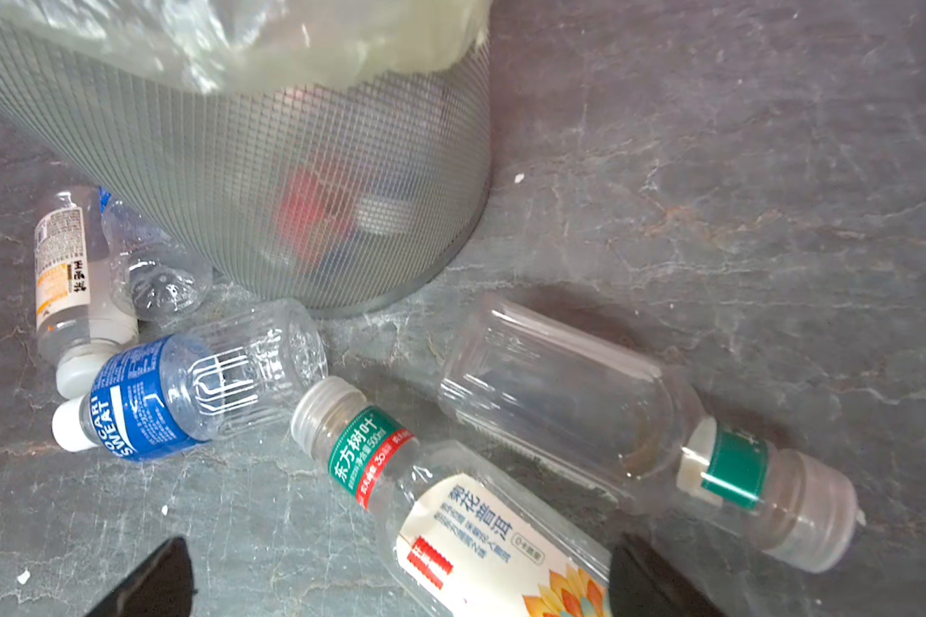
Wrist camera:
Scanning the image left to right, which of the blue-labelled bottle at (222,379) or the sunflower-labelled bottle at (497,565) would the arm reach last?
the sunflower-labelled bottle
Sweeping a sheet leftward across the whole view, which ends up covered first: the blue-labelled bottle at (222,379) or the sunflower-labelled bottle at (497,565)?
the sunflower-labelled bottle
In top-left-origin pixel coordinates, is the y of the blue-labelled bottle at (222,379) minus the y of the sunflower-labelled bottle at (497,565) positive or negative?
negative
